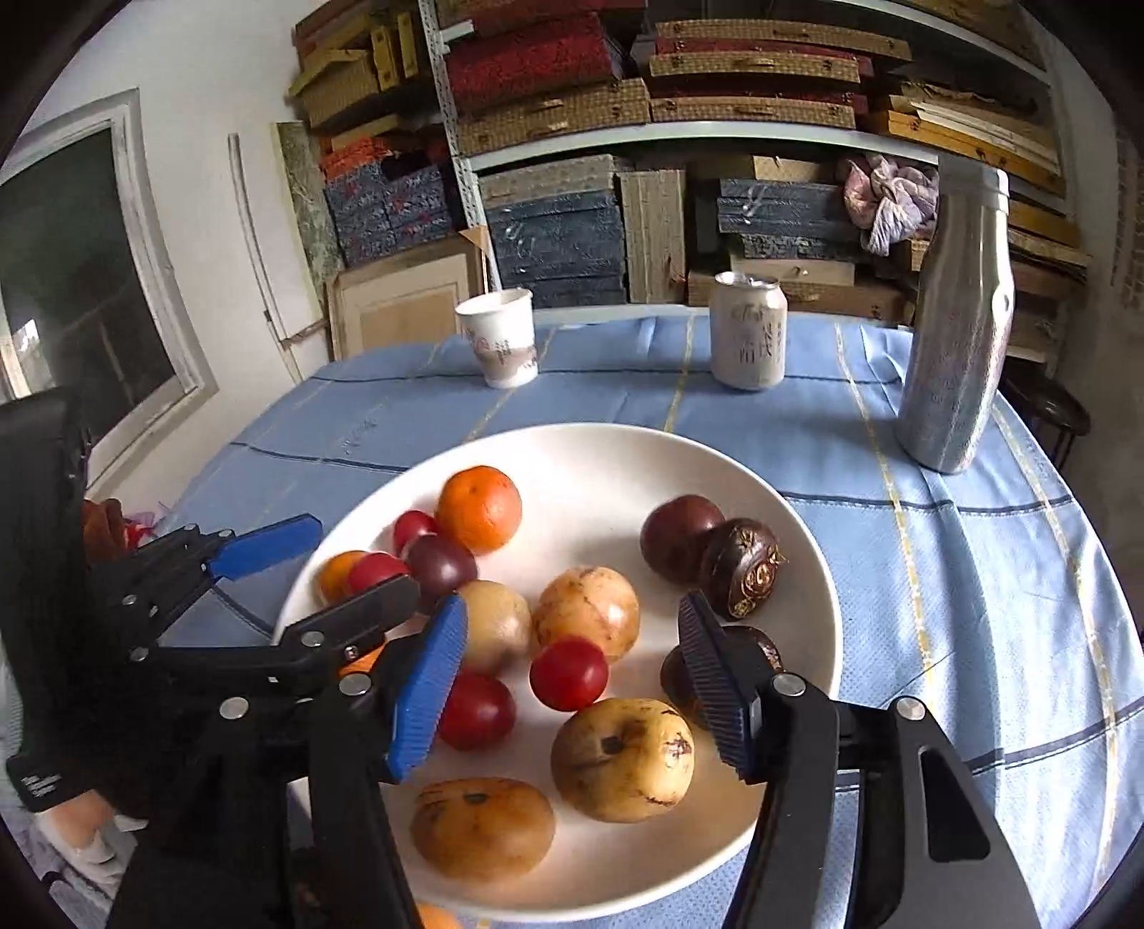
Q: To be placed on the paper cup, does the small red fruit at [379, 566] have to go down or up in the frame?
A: Up.
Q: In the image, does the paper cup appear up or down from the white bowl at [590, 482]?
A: Up.
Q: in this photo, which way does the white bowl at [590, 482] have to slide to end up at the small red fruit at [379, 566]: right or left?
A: Left.
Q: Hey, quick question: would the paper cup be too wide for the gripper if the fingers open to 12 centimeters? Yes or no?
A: No.
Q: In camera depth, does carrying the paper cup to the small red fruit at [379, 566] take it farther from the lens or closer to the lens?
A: Closer.
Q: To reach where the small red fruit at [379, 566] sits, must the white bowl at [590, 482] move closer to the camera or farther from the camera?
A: Closer.
